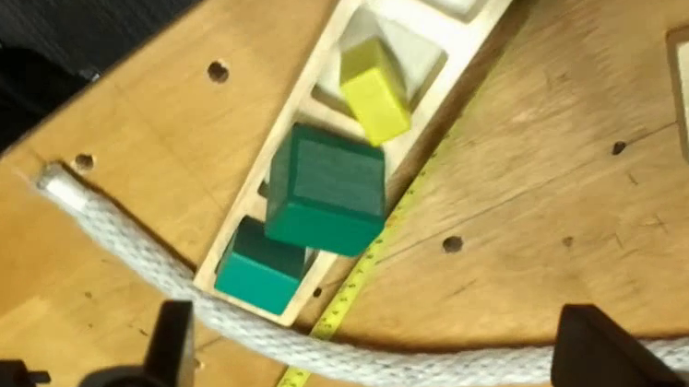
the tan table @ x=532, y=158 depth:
296 millimeters
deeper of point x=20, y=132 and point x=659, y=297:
point x=20, y=132
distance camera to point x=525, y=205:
308 millimeters
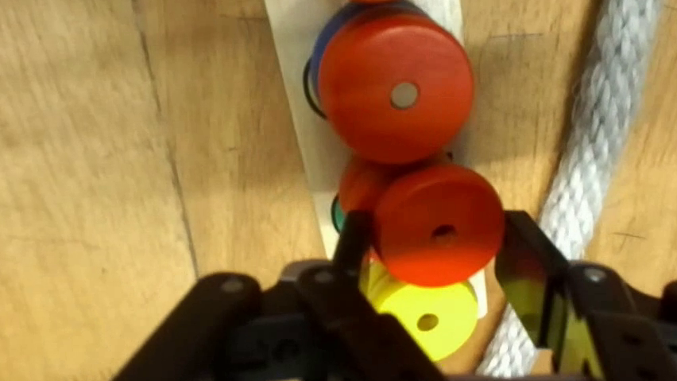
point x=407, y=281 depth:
167 millimeters
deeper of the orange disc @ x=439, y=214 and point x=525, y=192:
point x=525, y=192
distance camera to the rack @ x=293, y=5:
162 millimeters
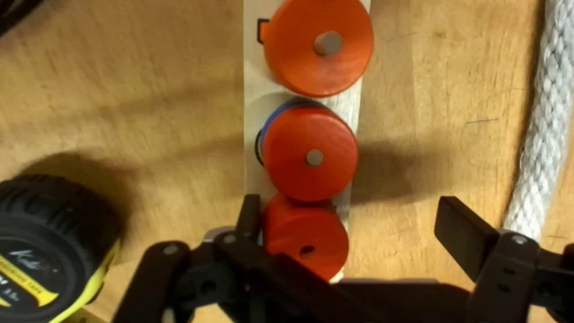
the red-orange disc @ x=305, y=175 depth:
132 millimeters
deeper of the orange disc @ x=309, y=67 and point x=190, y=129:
point x=190, y=129
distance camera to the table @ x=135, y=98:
147 millimeters
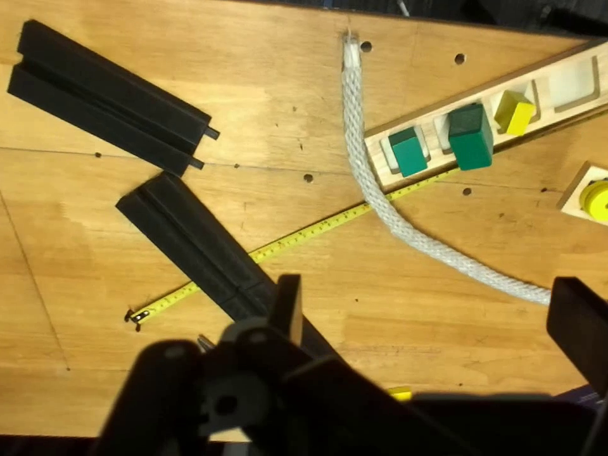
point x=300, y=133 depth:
426 millimeters
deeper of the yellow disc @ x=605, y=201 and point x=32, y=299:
point x=32, y=299
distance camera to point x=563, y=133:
412 millimeters
